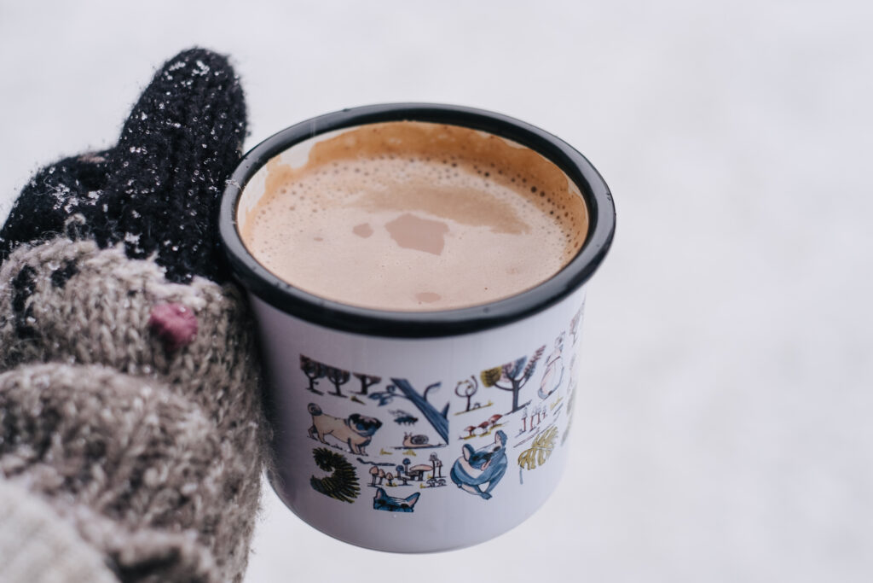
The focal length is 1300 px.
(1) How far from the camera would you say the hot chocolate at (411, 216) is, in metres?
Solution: Around 0.310 metres.
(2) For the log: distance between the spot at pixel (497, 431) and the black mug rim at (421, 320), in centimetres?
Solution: Around 3.9 centimetres.
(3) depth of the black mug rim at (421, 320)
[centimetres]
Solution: Around 25.3 centimetres.
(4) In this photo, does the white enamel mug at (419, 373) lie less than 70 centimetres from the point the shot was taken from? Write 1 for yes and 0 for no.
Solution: 1
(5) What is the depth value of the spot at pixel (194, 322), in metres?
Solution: Around 0.261 metres.
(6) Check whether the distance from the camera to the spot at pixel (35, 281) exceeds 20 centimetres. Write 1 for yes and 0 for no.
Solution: 1
